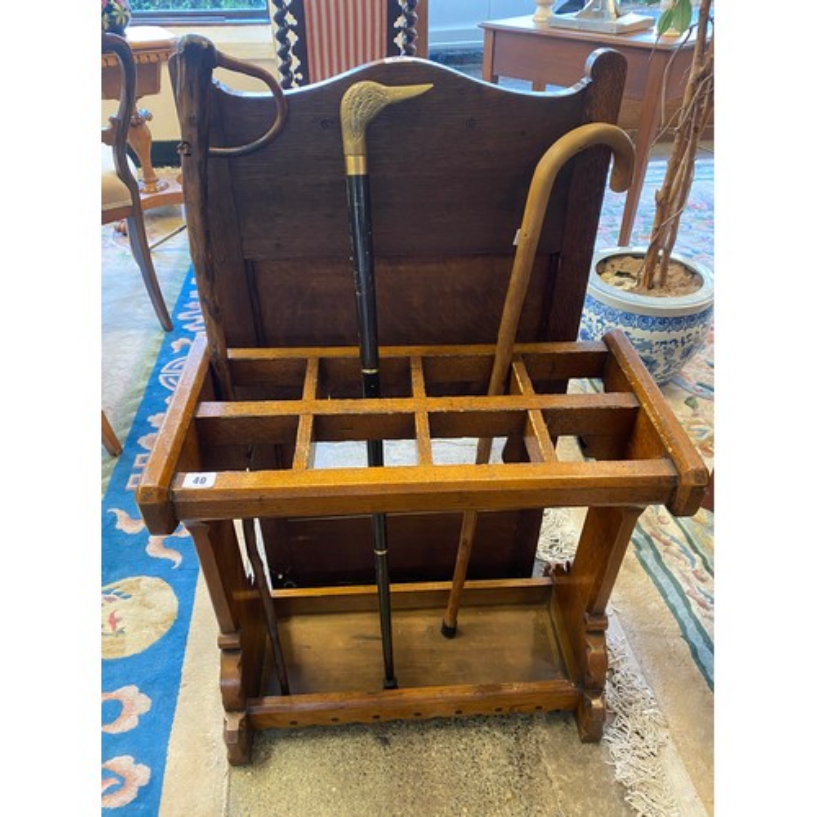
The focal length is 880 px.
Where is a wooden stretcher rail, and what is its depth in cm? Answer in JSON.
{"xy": [422, 489], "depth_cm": 110.5}
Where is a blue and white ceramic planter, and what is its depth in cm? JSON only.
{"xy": [651, 317], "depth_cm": 211.8}
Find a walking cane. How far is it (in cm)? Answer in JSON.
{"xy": [365, 301], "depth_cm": 118.9}
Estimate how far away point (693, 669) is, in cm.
161.5
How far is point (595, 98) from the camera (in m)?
1.182
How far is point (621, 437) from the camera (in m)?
1.272
